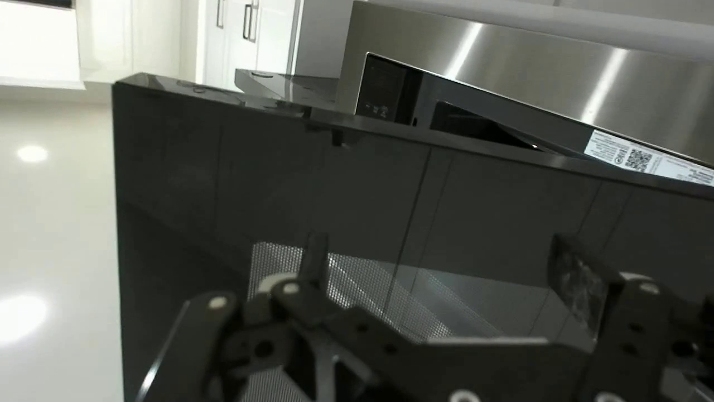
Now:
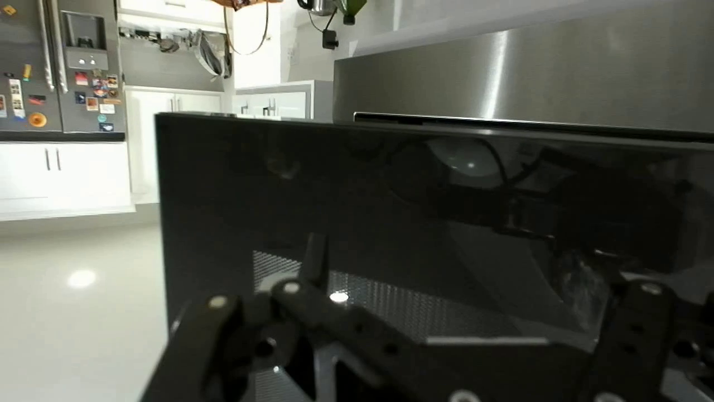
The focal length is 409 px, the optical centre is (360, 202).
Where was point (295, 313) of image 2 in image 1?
on the gripper
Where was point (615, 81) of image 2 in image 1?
[561, 84]
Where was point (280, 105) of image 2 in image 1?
[264, 6]
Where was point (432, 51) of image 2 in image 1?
[443, 23]
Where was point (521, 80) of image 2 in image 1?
[504, 66]
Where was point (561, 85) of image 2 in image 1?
[529, 77]
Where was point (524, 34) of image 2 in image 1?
[513, 34]
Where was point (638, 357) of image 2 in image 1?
on the gripper
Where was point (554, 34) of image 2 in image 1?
[532, 41]
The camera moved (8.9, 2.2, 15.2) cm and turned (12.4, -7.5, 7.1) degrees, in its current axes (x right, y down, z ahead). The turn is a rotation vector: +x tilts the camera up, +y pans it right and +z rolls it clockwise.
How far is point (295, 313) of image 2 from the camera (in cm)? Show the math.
Match in image 1: it moves with the camera, so can't triangulate
Estimated depth ≈ 10.4 cm
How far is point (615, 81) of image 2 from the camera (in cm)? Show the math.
Match in image 1: (561, 84)
Lens distortion: small
Corrected for the turn = (561, 84) rotated by (-12.4, 7.5, -7.1) degrees = (609, 143)
Shift in y = 143 - 81 = 62 px
Pixels from centre = 143 - 202 = -59 px
Depth = (focal length * move down - pixels from centre * move ahead) / shift = (409 * 2.2 - (-59) * 15.2) / 62 = (899.8 - (-896.8)) / 62 = 1796.6 / 62 = 29.0 cm
